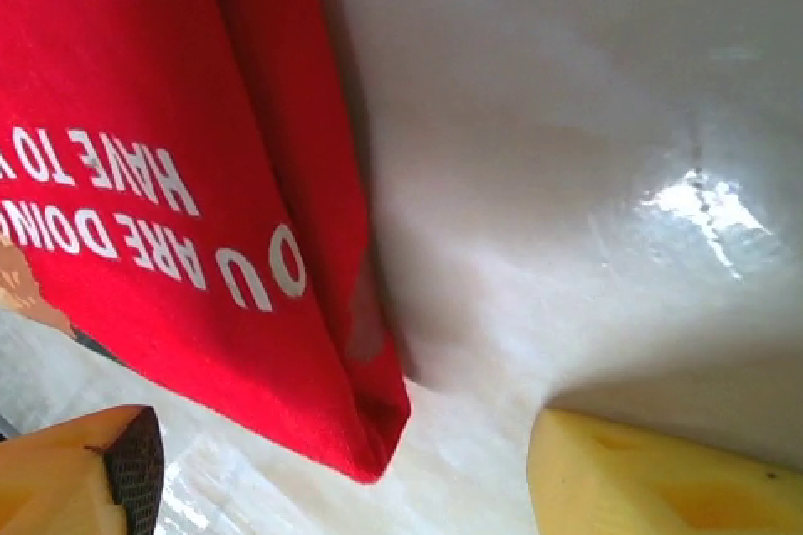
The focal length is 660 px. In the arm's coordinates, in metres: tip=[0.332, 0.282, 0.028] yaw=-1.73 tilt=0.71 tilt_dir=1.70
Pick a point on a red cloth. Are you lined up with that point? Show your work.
Red cloth: pixel (66, 47)
Spot straight below the gripper: (345, 437)
Offset right in the image: about -0.037 m
Offset up in the image: about 0.052 m
Image right, in the arm's axes = (cos(yaw), sin(yaw)) = (cos(-1.73), sin(-1.73)) = (-0.159, -0.987)
Image up, in the arm's axes = (-sin(yaw), cos(yaw)) = (0.987, -0.159)
Move = offset right * image right + offset up * image up = -0.037 * (-0.159, -0.987) + 0.052 * (0.987, -0.159) = (0.057, 0.028) m
New position = tip + move = (0.332, 0.282) + (0.057, 0.028) = (0.389, 0.310) m
Length of the move = sqrt(0.057^2 + 0.028^2) = 0.064 m
Lined up (within 0.02 m)? 0.064 >= 0.02, so no
